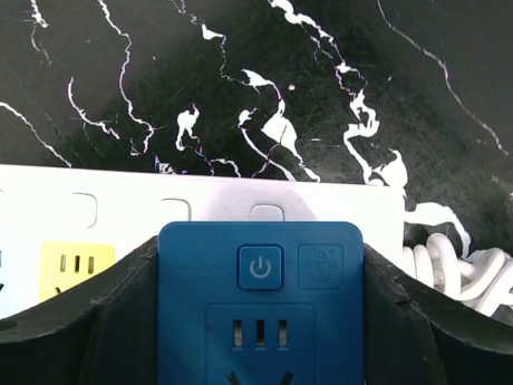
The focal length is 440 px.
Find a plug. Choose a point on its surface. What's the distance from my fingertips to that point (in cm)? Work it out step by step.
Where the fingertips would meet: at (263, 255), depth ≈ 14.9 cm
Plug: at (261, 339), depth ≈ 12.1 cm
Forward = object depth - fingertip depth = 12.1 - 14.9 = -2.8 cm
Right of the fingertips ≈ 0.0 cm
Down from the fingertips ≈ 2.0 cm
Distance = sqrt(forward^2 + right^2 + down^2) = sqrt((-2.8)^2 + 0.0^2 + 2.0^2) = 3.4 cm
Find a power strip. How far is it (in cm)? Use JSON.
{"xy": [38, 229], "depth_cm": 17.3}
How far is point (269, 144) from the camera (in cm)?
22.2
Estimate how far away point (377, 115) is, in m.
0.222
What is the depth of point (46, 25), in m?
0.225
